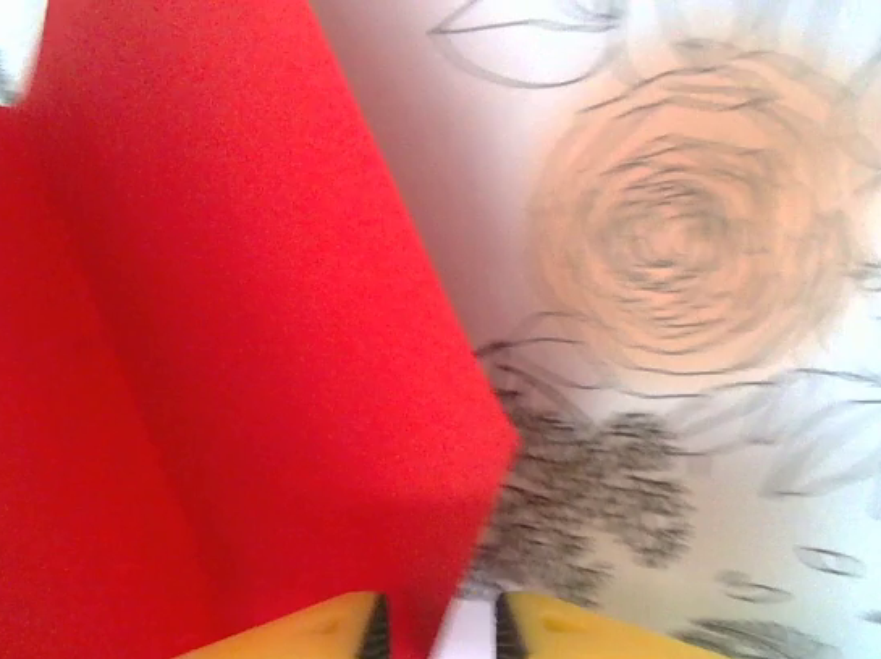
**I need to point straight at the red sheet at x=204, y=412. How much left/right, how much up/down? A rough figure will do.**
2 inches left, then 1 inch up

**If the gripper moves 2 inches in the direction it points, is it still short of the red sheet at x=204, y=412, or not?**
no

